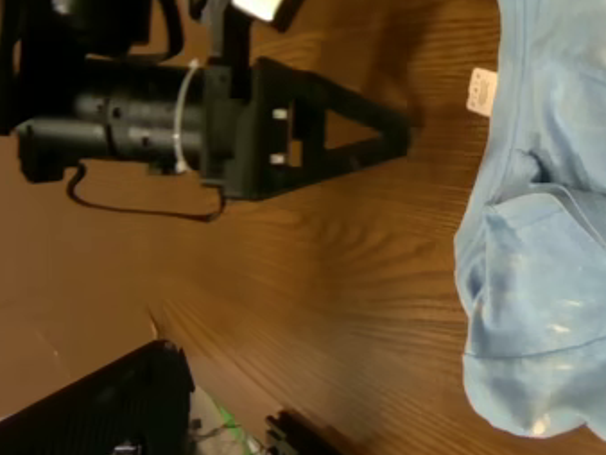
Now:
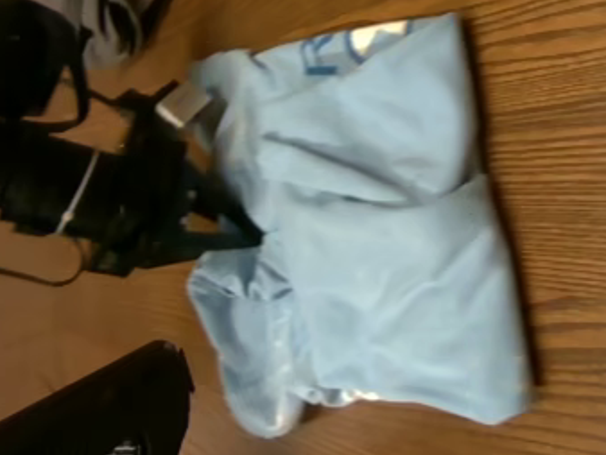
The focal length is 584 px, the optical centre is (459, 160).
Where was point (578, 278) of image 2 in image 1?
out of view
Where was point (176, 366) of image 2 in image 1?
on the gripper
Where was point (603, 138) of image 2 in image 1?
out of view
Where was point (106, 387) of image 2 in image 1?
on the gripper
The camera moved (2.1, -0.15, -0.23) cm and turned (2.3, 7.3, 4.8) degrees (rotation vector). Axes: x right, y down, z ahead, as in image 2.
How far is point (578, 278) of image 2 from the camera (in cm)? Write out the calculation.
Match in image 1: out of view, so can't triangulate
Estimated depth ~ 27.1 cm
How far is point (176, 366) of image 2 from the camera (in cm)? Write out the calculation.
Match in image 1: it moves with the camera, so can't triangulate
Estimated depth ~ 9.3 cm
